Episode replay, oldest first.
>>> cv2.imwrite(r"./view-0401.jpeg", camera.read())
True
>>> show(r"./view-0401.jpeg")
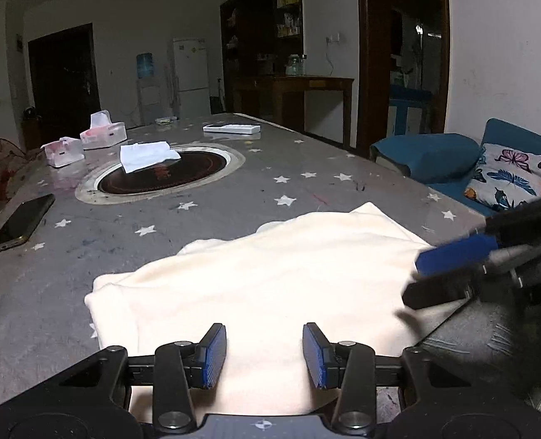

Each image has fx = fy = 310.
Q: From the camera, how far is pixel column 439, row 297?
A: 15.0 cm
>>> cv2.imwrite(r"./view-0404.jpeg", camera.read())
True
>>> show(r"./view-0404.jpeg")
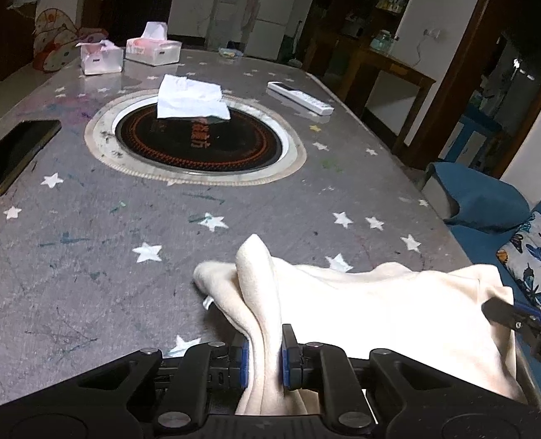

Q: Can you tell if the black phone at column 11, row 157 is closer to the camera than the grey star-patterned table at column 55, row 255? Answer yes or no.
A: no
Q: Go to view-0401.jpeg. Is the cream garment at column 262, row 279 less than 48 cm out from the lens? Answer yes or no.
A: yes
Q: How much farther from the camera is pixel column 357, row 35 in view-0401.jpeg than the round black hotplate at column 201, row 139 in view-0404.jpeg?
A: 180.7 cm
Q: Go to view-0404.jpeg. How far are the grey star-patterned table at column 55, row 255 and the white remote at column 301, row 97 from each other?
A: 55.2 cm
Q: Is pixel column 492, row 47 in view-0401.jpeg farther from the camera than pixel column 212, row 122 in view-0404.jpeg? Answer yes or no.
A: yes
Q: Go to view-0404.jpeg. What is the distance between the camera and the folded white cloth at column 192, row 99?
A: 49.2 cm
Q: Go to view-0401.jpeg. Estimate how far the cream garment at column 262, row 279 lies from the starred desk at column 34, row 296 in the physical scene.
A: 22.0 cm
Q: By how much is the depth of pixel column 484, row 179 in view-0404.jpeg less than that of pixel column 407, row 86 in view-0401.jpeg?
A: 210.9 cm
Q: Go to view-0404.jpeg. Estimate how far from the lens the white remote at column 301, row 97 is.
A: 61.6 cm
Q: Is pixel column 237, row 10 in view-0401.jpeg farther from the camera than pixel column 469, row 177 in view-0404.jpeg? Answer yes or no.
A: yes
